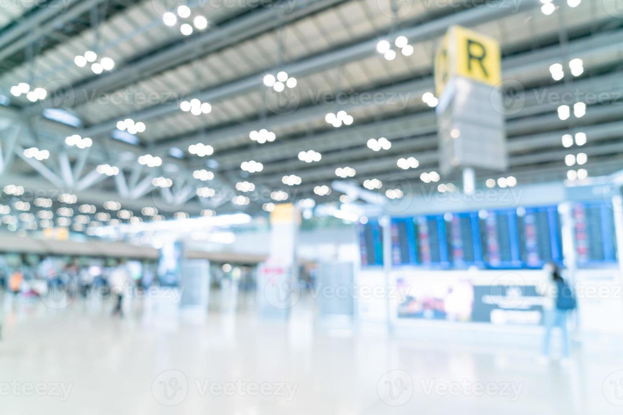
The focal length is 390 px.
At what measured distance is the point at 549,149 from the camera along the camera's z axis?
777 inches

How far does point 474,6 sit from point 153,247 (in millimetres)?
26425

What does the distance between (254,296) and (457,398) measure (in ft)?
76.4

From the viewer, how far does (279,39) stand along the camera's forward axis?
10.2 metres

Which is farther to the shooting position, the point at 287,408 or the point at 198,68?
the point at 198,68

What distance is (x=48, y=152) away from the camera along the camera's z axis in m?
17.8

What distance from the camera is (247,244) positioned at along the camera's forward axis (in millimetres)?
43625

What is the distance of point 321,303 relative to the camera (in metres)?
12.0

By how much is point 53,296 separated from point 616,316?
78.6ft

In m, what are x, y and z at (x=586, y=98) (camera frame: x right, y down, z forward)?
(9.03, -3.59, 12.78)

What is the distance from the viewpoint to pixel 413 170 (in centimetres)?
2292

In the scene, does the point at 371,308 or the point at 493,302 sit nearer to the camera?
the point at 493,302

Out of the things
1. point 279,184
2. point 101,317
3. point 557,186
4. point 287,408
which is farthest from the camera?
point 279,184

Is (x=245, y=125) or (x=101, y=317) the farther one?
(x=245, y=125)

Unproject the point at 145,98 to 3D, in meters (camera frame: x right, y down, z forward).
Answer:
(-6.22, -4.07, 14.57)

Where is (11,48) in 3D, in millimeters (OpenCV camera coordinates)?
(-8645, -4588, 11211)

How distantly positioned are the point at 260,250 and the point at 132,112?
28.1 metres

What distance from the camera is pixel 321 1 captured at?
9109 millimetres

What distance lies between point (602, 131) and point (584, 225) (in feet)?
32.1

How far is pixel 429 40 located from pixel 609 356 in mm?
8359

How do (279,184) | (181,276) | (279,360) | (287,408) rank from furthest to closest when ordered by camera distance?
(279,184), (181,276), (279,360), (287,408)

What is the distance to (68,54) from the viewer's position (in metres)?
12.1

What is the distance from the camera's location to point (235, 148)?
21.1m
